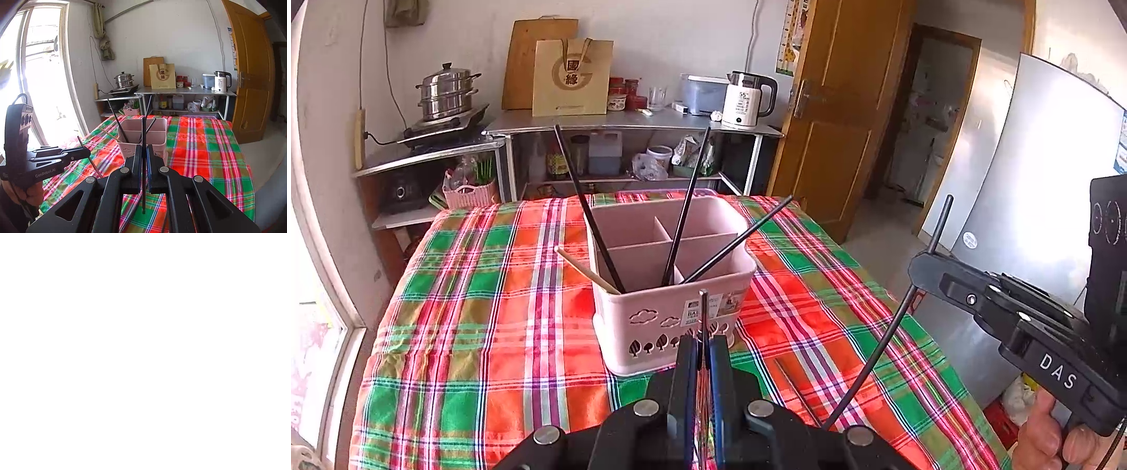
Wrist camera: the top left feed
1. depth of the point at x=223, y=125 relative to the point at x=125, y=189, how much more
0.416 m
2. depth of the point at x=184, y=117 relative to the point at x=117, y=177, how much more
0.552 m
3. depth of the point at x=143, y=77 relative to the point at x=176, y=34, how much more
0.468 m
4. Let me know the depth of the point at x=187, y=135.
0.471 m
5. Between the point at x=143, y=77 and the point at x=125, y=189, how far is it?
1.710 m
